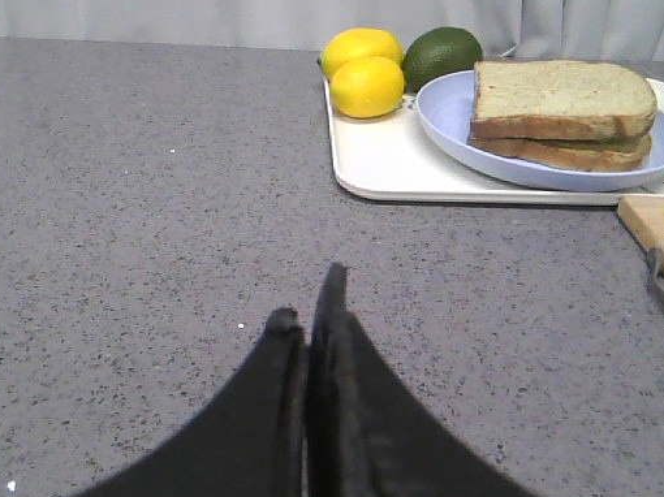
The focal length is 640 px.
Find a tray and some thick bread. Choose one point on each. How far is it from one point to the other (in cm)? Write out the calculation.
Tray: at (387, 160), depth ≈ 54.1 cm
Thick bread: at (557, 99), depth ≈ 52.6 cm
Gap across the image ≈ 14.6 cm
Depth gap = 54.1 − 52.6 = 1.5 cm
Total distance = √(gap across the image² + depth gap²) = √(14.6² + 1.5²) = 14.7 cm
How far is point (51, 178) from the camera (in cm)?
49.1
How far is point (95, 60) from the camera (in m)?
0.712
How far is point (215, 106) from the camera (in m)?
0.624
